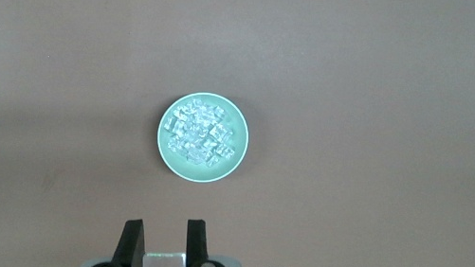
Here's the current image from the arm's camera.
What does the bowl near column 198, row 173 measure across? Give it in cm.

13.7 cm.

